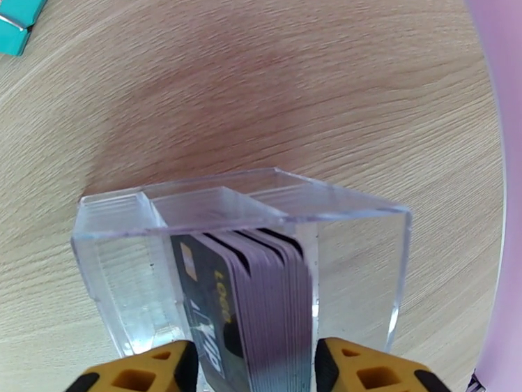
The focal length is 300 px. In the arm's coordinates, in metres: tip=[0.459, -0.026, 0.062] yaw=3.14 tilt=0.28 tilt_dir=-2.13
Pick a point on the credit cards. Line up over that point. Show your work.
Credit cards: pixel (257, 302)
Spot straight below the gripper: (259, 353)
Error right in the picture ≈ -0.002 m
Error up in the picture ≈ 0.026 m
Picture right, in the arm's axes = (cos(yaw), sin(yaw)) = (cos(3.14), sin(3.14)) = (-1.000, 0.002)
Picture up, in the arm's axes = (-sin(yaw), cos(yaw)) = (-0.002, -1.000)
Move = error right × picture right + error up × picture up = -0.002 × (-1.000, 0.002) + 0.026 × (-0.002, -1.000) = (0.002, -0.026) m
New position = tip + move = (0.459, -0.026) + (0.002, -0.026) = (0.461, -0.052) m
Length of the move = √(0.002² + (-0.026)²) = 0.026 m
Lined up before moving (within 0.02 m)? 0.026 ≥ 0.02, so no
